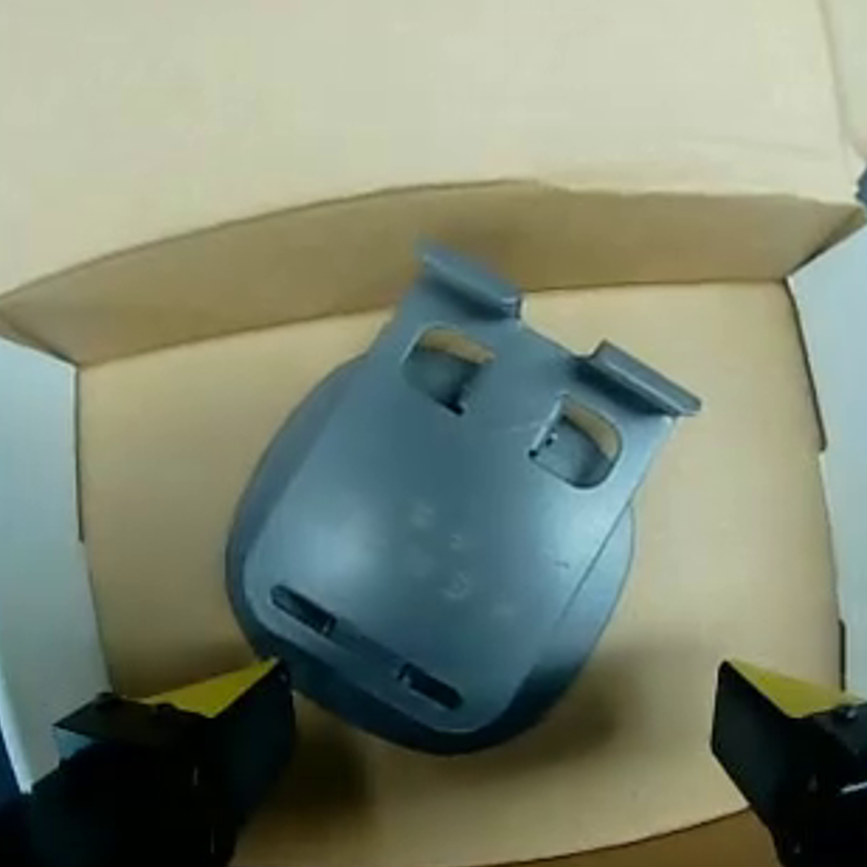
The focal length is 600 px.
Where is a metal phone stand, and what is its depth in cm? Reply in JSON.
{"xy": [434, 564], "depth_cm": 11.5}
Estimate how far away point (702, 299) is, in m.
0.14
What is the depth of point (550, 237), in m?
0.12
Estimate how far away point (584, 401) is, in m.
0.12
